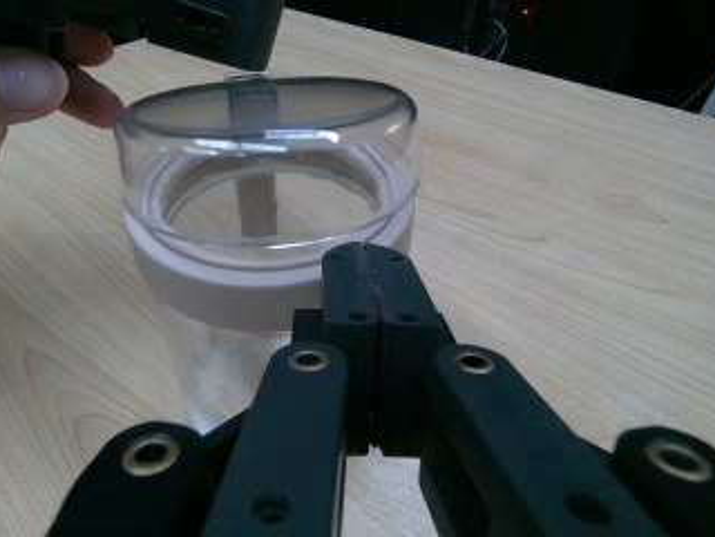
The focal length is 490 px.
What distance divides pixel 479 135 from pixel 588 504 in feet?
1.118

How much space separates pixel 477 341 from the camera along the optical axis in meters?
0.217

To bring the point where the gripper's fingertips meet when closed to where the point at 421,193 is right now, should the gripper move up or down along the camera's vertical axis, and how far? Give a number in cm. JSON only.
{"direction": "up", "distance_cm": 5.2}

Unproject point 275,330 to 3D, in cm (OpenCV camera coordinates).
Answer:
(-1.7, 1.2, 9.8)

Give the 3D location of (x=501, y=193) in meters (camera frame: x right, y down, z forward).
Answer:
(0.088, -0.046, 0.304)

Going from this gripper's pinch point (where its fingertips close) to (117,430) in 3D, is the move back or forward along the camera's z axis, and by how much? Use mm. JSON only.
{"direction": "forward", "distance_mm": 62}

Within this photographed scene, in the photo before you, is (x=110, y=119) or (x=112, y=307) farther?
(x=112, y=307)

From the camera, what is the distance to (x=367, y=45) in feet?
1.638

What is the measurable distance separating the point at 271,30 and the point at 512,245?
0.171 meters

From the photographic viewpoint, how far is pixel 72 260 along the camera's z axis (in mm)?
241

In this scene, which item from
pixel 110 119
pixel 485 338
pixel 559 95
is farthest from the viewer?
pixel 559 95

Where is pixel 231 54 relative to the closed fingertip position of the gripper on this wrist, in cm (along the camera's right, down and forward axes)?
(-4.0, -7.4, 3.9)

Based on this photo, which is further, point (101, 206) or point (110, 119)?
point (101, 206)

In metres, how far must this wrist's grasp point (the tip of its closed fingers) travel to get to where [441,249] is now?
0.156

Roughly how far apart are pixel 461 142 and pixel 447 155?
23 mm

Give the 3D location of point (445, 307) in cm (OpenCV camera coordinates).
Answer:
(4.1, 1.8, 23.1)

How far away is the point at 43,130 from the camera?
0.343 m

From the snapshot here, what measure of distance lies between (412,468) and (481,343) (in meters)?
0.067

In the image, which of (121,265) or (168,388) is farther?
(121,265)

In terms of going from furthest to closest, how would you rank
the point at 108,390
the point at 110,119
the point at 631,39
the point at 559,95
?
the point at 631,39, the point at 559,95, the point at 108,390, the point at 110,119

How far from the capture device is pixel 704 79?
1.456m

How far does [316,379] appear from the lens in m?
0.068

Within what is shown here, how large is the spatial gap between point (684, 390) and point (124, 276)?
0.833 feet

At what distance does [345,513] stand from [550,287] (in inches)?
5.84

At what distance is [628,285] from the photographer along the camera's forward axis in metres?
0.249

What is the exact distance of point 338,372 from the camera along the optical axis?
0.069 meters

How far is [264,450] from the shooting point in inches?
2.09
